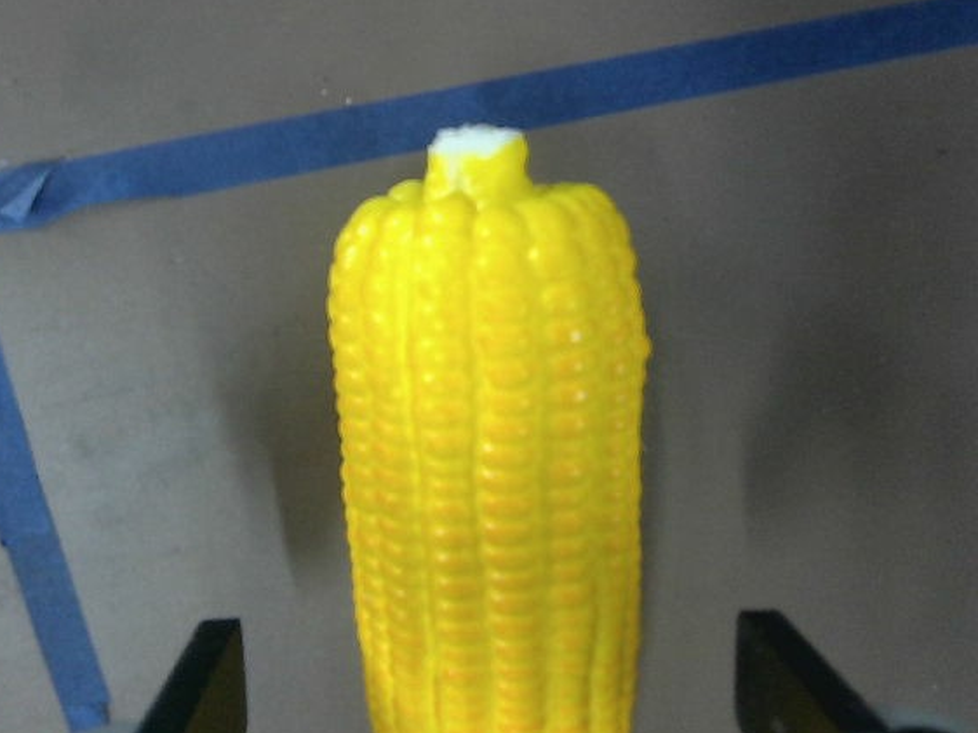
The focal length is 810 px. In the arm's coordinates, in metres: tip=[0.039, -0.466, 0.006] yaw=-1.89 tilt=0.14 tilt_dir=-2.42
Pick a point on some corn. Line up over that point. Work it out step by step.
Corn: at (488, 322)
Going straight down, the gripper lands at: (484, 633)
Gap right in the image ~ -0.005 m
Gap up in the image ~ 0.068 m
Image right, in the arm's axes = (cos(yaw), sin(yaw)) = (cos(-1.89), sin(-1.89)) = (-0.314, -0.949)
Image up, in the arm's axes = (-sin(yaw), cos(yaw)) = (0.949, -0.314)
Move = gap right * image right + gap up * image up = -0.005 * (-0.314, -0.949) + 0.068 * (0.949, -0.314) = (0.066, -0.017) m
Goal = tip + move = (0.039, -0.466) + (0.066, -0.017) = (0.105, -0.483) m
Length of the move = sqrt(0.066**2 + (-0.017)**2) = 0.068 m
Lined up before moving (within 0.02 m)? 0.068 >= 0.02, so no
